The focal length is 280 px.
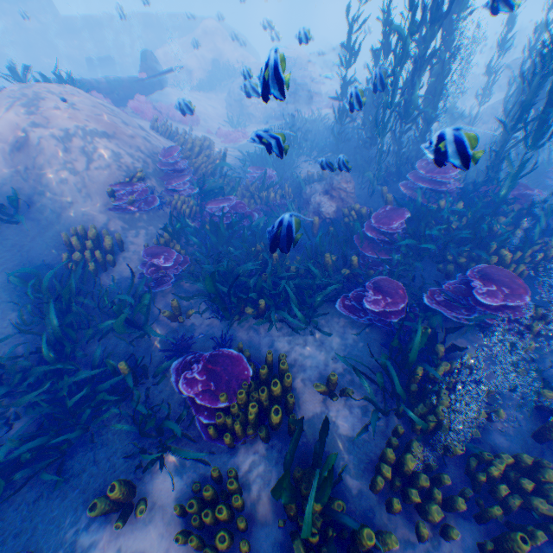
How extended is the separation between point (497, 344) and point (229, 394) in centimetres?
500

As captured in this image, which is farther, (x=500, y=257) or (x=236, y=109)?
(x=236, y=109)

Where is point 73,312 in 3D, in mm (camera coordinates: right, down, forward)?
(-3905, 691, 5328)

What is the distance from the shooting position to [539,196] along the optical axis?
23.5ft

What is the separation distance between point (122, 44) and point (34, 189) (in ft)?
91.3

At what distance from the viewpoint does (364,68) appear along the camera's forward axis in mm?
16484

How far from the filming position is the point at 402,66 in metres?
7.11

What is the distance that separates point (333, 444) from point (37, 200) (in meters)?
8.58

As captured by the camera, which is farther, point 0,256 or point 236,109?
point 236,109

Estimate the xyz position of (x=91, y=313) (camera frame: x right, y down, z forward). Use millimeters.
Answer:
(-3990, 791, 5953)

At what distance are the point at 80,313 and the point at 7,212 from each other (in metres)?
3.57

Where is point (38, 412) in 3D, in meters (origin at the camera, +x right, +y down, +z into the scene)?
(-3.69, 2.11, 4.28)

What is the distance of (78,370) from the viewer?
484 cm

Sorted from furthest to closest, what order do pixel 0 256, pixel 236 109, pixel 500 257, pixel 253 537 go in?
pixel 236 109
pixel 0 256
pixel 500 257
pixel 253 537

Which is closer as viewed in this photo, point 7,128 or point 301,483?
point 301,483

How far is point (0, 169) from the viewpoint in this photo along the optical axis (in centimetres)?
682

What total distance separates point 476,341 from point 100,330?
297 inches

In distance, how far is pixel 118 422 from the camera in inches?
164

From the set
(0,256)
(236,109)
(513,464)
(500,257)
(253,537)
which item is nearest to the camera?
(253,537)

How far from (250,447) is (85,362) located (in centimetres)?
354

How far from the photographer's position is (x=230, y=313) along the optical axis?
19.9ft

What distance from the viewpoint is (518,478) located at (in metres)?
3.54

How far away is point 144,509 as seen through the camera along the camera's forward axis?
3531 millimetres
